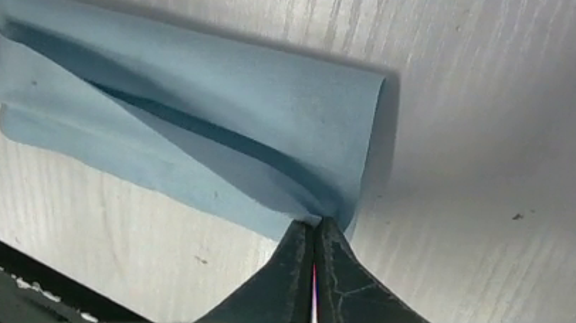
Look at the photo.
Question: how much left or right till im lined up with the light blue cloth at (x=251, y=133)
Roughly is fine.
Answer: 17 mm to the left

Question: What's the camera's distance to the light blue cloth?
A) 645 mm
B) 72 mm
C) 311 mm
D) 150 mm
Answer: D

